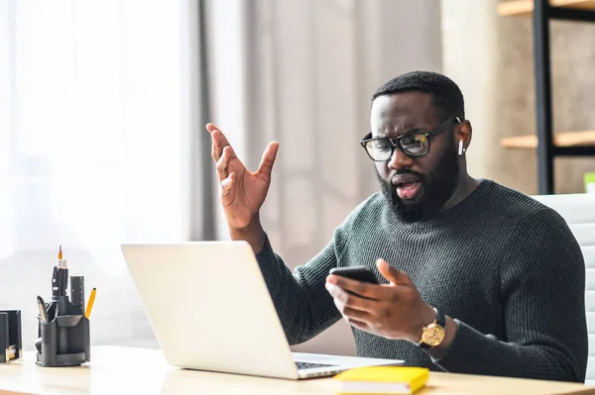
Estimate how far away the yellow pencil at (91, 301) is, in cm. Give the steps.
Edge pixels: (95, 287), (86, 317)
Real size across the line of sight ≈ 6.1 cm
Size in pixels = √((95 - 86)² + (317 - 287)²) = 31 px
Focal length ≈ 2010 px
Distance = focal length · real size / size in pixels = 2010 · 6.1 / 31 = 395.5 cm
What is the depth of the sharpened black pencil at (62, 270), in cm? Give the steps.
Edge pixels: (61, 245), (62, 295)
Real size across the line of sight ≈ 9.5 cm
Size in pixels = √((62 - 61)² + (295 - 245)²) = 50 px
Distance = focal length · real size / size in pixels = 2010 · 9.5 / 50 = 381.9 cm
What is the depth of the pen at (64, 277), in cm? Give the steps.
Edge pixels: (65, 259), (63, 296)
Real size across the line of sight ≈ 6.9 cm
Size in pixels = √((65 - 63)² + (296 - 259)²) = 37 px
Distance = focal length · real size / size in pixels = 2010 · 6.9 / 37 = 374.8 cm
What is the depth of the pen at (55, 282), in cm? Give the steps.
Edge pixels: (54, 266), (55, 296)
Real size across the line of sight ≈ 5.7 cm
Size in pixels = √((55 - 54)² + (296 - 266)²) = 30 px
Distance = focal length · real size / size in pixels = 2010 · 5.7 / 30 = 381.9 cm
